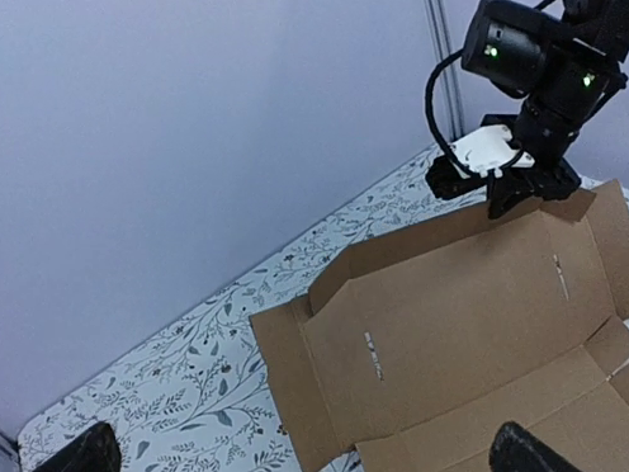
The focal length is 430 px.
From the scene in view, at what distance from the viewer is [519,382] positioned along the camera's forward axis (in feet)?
1.484

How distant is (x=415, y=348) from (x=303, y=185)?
17.59 inches

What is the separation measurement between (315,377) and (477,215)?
0.797 feet

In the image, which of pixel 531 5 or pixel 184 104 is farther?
pixel 531 5

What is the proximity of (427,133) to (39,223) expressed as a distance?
0.834m

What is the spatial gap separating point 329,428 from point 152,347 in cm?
40.1

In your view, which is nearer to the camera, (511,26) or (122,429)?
(511,26)

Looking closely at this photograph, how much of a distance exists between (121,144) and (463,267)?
49.9cm

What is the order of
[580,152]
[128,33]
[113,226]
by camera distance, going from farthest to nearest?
1. [580,152]
2. [113,226]
3. [128,33]

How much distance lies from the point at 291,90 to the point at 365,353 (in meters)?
0.486

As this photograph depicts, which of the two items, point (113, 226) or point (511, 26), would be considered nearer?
point (511, 26)

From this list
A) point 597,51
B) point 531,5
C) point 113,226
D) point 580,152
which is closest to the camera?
point 597,51

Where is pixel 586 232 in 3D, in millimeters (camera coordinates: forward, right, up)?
(468, 340, 3)

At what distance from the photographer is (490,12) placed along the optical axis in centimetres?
28.3

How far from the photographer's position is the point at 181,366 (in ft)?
2.100

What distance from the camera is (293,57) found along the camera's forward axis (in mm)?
710

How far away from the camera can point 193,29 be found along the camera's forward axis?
59.1 cm

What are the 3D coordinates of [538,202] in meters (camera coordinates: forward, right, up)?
(0.458, 0.261, 0.039)

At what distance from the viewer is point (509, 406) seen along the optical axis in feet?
1.425

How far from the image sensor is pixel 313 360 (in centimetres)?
43.6

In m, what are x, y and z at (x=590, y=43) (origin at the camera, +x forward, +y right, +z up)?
(0.261, 0.211, 0.145)

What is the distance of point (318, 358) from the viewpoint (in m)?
0.436

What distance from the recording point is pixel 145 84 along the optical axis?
57.8cm
